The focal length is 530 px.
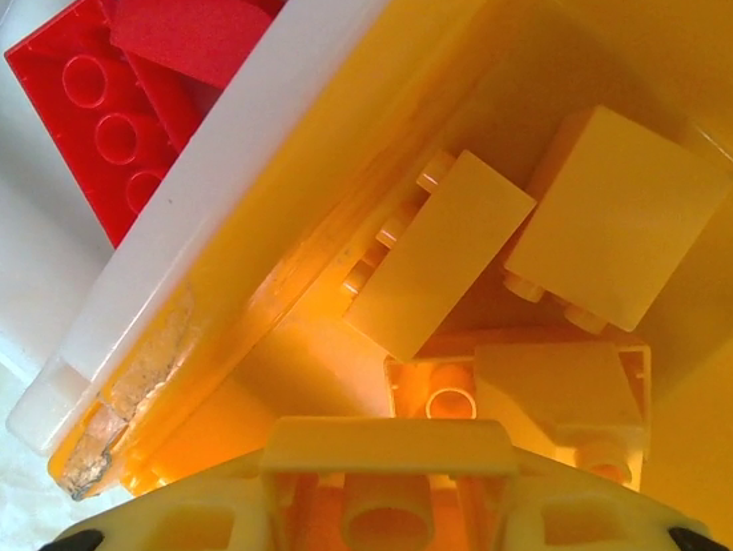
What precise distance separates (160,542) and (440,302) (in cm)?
7.4

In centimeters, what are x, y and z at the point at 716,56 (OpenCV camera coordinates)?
(8.6, -5.4, 12.6)

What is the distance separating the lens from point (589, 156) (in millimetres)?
106

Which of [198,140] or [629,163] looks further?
[629,163]

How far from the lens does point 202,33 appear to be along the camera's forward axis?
11.6cm

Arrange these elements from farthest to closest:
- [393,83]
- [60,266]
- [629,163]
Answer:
[60,266]
[629,163]
[393,83]

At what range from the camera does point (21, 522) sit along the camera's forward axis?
20.7cm

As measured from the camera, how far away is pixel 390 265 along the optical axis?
0.388 feet

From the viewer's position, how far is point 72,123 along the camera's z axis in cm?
13.6

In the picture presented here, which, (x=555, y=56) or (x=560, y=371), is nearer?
(x=560, y=371)

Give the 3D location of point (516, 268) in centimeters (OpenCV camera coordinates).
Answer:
(3.3, -0.2, 11.4)

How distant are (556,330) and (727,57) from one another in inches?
3.09

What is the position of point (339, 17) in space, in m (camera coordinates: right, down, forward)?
(-0.003, -0.033, 0.067)

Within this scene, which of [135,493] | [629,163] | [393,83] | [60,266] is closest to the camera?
[393,83]

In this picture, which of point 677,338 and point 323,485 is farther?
point 677,338

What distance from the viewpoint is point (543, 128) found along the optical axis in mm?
137

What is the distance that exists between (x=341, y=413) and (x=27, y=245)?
0.346 feet

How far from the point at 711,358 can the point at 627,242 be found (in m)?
0.060

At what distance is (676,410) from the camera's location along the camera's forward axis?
0.481ft

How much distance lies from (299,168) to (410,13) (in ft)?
0.081

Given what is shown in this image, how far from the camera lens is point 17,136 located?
166 millimetres

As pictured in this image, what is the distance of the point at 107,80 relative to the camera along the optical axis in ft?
0.428

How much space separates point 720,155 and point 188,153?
12.8 centimetres
